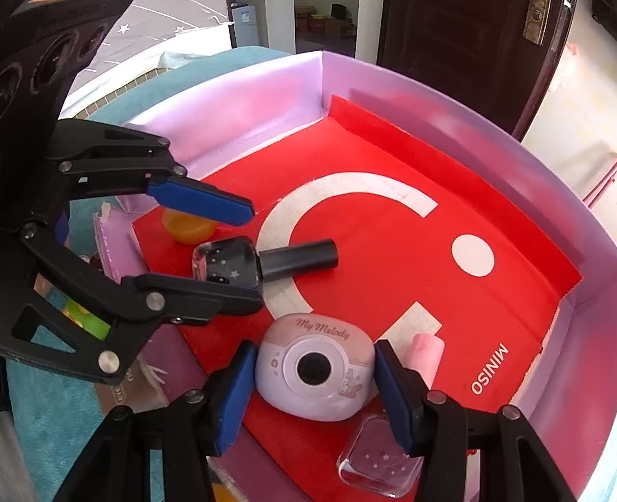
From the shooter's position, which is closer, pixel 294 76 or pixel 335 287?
pixel 335 287

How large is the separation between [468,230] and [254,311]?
14.7cm

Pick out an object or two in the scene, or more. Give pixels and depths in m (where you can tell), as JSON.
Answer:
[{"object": "pink eraser", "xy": [425, 355], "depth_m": 0.104}, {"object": "star-patterned sheet", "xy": [174, 10]}]

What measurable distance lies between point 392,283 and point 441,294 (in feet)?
0.099

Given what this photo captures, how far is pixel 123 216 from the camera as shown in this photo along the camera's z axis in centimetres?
16.7

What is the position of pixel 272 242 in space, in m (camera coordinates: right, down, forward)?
(-0.021, -0.005, 0.160)

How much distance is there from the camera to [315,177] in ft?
0.623

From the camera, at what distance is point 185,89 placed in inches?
13.01

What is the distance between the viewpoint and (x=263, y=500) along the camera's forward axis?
7.9 cm

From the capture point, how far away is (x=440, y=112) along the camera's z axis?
154 millimetres

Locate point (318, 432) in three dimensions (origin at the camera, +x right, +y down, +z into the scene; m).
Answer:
(0.004, 0.082, 0.101)

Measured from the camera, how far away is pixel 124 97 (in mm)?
372

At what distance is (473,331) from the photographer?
0.123 m

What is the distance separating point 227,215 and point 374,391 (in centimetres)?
11.3

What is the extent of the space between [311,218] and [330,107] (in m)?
0.127

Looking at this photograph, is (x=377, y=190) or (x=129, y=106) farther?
(x=129, y=106)

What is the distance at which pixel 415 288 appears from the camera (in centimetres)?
14.1

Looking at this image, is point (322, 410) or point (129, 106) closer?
point (322, 410)
